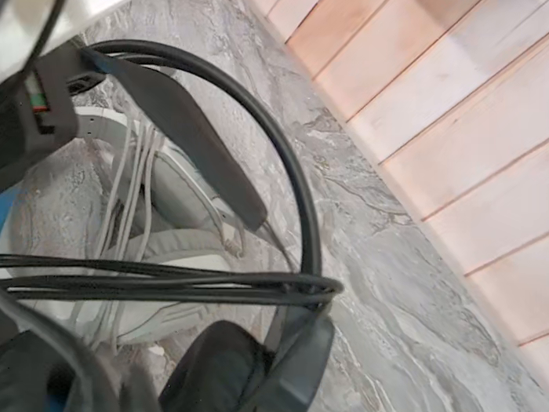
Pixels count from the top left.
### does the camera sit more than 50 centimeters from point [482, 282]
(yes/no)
yes

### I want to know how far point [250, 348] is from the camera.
about 24.4 centimeters

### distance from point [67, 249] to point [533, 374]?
about 50.5 centimeters

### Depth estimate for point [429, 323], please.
about 63.2 centimeters

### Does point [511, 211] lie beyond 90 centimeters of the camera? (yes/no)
no

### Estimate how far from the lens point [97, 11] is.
about 14.6 centimeters

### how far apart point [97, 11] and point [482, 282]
about 65.3 centimeters

